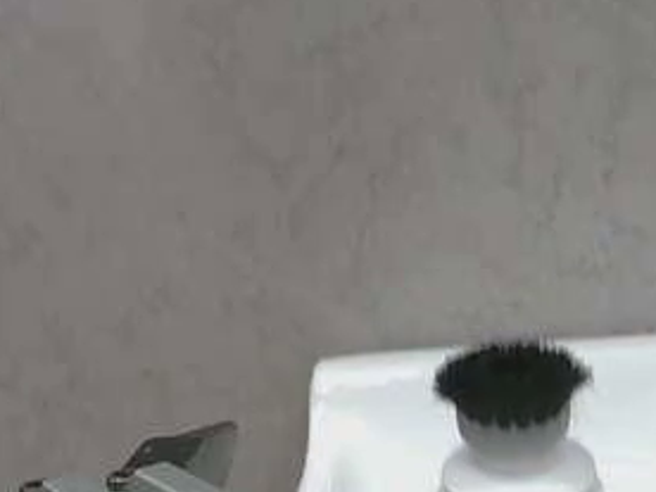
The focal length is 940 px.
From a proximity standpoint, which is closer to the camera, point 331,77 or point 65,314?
point 331,77

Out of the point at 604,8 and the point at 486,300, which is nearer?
the point at 604,8

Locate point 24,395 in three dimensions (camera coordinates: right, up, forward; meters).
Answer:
(-0.151, -0.075, 0.485)

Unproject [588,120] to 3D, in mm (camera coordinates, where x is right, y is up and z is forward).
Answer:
(116, 56, 405)

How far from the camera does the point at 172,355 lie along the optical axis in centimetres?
46.6

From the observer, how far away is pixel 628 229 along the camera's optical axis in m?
0.415

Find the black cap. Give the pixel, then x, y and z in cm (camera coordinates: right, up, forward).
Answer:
(512, 376), at (4.2, -3.0, 21.1)

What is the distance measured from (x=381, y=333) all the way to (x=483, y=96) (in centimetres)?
12.3

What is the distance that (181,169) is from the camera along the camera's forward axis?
44.0 centimetres

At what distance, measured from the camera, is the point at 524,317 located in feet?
1.421

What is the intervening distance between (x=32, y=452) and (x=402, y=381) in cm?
20.2

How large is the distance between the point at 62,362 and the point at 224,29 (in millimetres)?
185

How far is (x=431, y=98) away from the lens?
413 mm

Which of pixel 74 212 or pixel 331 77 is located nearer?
pixel 331 77

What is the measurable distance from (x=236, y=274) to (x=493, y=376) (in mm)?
251

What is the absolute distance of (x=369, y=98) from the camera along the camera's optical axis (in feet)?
1.369

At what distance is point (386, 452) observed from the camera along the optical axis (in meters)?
0.414

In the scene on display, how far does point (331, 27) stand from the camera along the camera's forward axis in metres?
0.412
